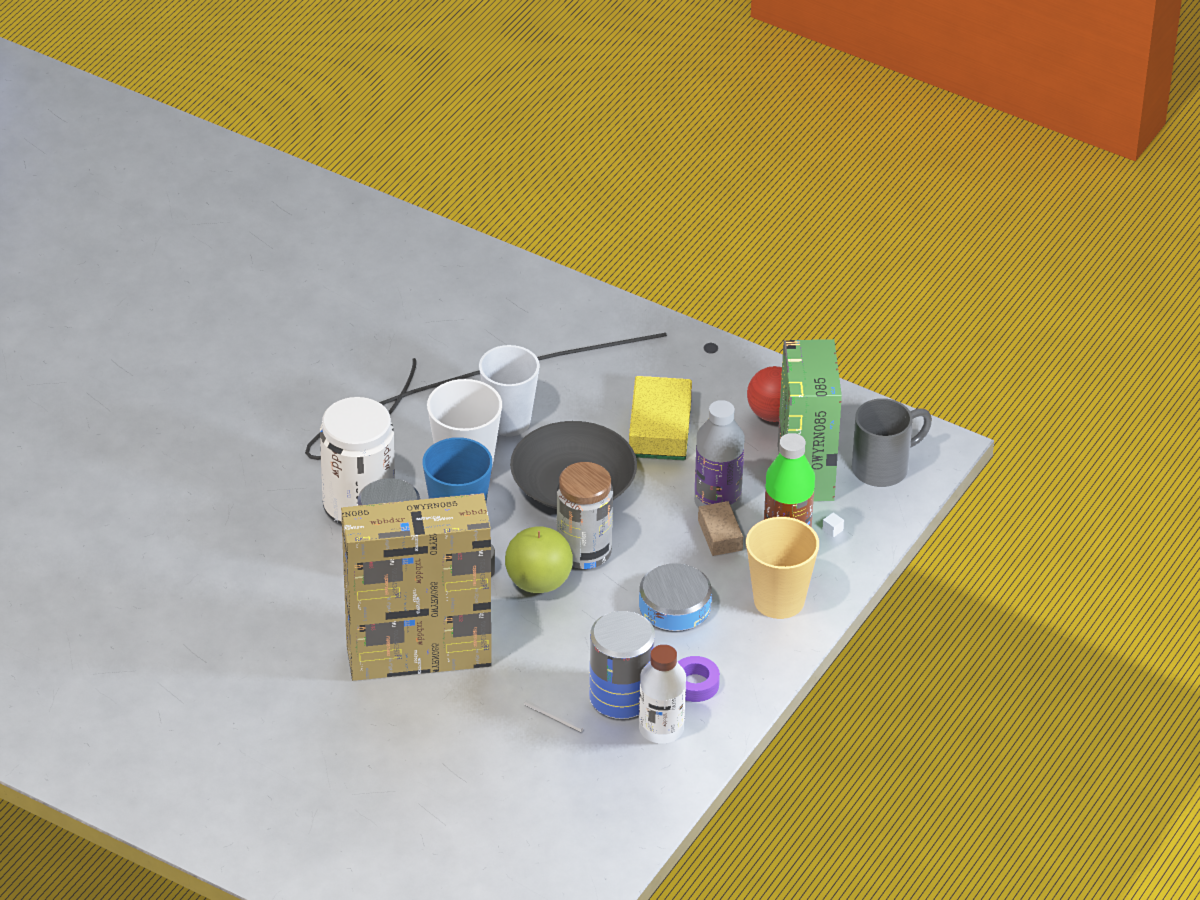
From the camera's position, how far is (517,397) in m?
5.357

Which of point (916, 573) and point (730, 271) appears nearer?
point (916, 573)

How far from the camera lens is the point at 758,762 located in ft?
20.265

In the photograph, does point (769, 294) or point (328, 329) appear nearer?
point (328, 329)

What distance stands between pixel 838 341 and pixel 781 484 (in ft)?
5.477

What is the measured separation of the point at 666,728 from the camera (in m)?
5.029

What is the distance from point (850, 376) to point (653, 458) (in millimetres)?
1413

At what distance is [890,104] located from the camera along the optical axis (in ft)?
23.731

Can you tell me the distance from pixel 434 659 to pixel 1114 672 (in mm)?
1523

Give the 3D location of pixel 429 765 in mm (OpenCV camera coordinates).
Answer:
(-194, 359, 5017)

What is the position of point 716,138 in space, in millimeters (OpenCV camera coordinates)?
(189, -506, 7164)

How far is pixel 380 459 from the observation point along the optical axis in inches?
205.62

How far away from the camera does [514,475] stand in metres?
5.315

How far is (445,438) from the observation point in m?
5.274

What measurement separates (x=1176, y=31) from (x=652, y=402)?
1.967 meters

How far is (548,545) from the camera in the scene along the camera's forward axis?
5.174 m

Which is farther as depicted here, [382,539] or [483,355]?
[483,355]
